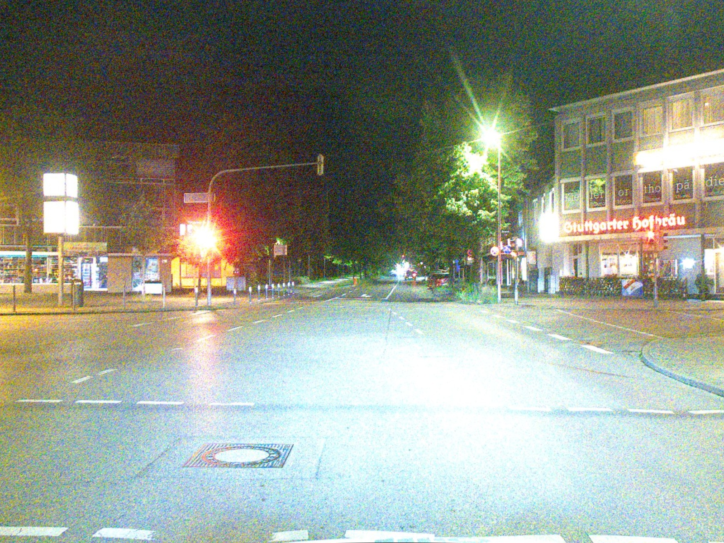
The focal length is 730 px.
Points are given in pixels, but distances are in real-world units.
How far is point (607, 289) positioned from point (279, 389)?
113 feet

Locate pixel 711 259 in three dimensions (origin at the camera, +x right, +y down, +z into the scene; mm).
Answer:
(17513, -569, 35885)

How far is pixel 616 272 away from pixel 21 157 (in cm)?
3937

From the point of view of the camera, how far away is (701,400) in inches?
350

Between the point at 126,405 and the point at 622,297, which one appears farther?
the point at 622,297

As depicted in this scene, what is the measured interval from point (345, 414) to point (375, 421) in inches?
16.7

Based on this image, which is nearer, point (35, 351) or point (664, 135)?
point (35, 351)

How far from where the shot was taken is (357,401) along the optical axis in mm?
8752

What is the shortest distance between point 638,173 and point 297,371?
98.0 ft

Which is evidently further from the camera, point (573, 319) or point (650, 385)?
point (573, 319)

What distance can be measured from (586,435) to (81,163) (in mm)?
43055

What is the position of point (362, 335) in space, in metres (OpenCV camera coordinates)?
(0.00, 1.47, 17.73)

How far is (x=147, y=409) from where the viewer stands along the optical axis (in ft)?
26.7

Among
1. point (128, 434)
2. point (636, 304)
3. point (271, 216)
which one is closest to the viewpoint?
point (128, 434)

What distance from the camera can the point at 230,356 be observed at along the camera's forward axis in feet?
43.2

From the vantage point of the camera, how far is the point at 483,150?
1587 inches

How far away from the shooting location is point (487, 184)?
3870cm

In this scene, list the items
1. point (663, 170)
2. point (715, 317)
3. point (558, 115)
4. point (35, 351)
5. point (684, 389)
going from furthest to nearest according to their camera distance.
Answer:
1. point (558, 115)
2. point (663, 170)
3. point (715, 317)
4. point (35, 351)
5. point (684, 389)

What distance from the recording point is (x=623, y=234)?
36999mm

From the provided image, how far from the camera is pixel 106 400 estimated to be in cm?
876

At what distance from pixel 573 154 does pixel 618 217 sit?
4.45 metres

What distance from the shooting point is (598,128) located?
38875 mm

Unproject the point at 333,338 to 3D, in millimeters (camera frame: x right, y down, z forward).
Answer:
(-658, 1466, 16848)
